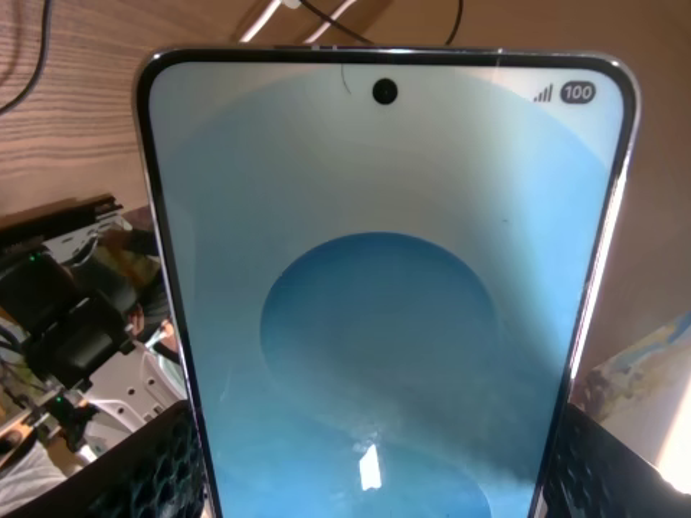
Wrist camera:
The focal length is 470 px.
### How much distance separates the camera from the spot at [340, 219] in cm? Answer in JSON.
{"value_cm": 7.4}

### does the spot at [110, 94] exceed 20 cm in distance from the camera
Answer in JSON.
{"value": true}

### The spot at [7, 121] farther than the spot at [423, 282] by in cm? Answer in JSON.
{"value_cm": 26.5}

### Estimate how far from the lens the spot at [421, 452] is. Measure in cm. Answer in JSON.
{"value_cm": 9.2}

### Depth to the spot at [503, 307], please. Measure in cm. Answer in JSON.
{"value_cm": 7.7}

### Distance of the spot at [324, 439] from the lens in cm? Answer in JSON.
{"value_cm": 9.2}

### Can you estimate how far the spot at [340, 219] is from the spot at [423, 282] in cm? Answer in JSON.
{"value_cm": 1.7}

